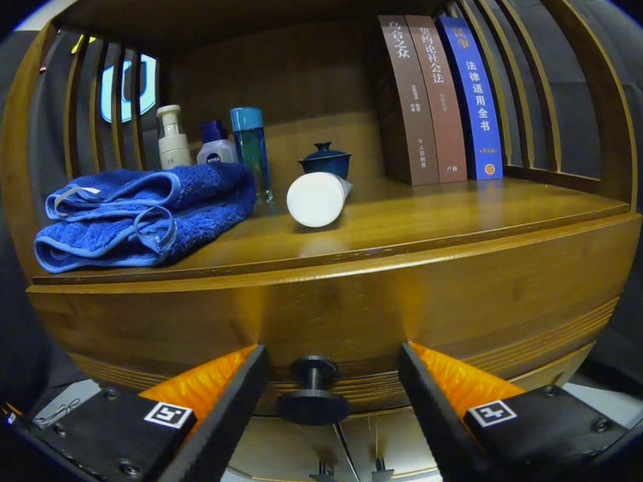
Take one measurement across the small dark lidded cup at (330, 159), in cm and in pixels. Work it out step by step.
True span ≈ 5.4 cm
Edges: (307, 156), (349, 162)
Apparent span = √((349 - 307)² + (162 - 156)²) = 42 px
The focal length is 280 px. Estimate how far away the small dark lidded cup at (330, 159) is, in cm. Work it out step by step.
Depth = focal length × true span / apparent span = 280 × 5.4 / 42 = 36.0 cm
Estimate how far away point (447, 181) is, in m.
0.30
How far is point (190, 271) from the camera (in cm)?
13.4
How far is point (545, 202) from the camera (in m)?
0.16
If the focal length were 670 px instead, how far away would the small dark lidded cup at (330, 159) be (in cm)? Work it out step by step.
Depth = focal length × true span / apparent span = 670 × 5.4 / 42 = 86.1 cm
